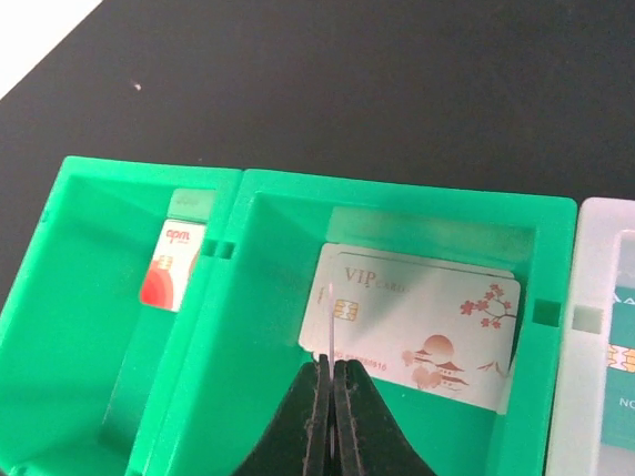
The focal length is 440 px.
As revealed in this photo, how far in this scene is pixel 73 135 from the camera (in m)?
0.374

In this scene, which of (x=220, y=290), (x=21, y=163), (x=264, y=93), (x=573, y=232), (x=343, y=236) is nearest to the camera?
(x=573, y=232)

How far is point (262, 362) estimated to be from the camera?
0.616 ft

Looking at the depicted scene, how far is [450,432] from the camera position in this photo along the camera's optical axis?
0.182 meters

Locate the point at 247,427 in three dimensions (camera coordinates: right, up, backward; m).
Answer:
(-0.030, -0.080, -0.183)

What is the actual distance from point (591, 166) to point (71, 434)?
1.005ft

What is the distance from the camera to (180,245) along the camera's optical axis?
0.270 m

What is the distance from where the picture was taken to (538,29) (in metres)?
0.228

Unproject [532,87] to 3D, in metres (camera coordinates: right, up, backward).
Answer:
(0.110, 0.078, -0.220)

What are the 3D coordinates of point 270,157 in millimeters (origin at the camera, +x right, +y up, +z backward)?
(-30, 51, -276)

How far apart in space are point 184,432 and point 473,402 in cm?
11.3

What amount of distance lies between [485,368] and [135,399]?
0.201m

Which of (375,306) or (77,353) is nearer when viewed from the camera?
(375,306)

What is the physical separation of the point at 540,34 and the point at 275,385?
0.225 metres

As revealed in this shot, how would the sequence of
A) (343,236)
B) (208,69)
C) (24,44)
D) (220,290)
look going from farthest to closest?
(24,44) → (208,69) → (343,236) → (220,290)

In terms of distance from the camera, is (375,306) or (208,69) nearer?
(375,306)

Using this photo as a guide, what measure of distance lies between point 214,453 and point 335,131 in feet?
0.597

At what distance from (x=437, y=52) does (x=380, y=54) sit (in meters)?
0.036

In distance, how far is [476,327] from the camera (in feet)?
0.602

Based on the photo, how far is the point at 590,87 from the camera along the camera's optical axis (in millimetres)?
208

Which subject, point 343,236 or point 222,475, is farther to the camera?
point 343,236

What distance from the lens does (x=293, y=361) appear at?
21.1 centimetres

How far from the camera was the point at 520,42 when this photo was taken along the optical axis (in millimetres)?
231
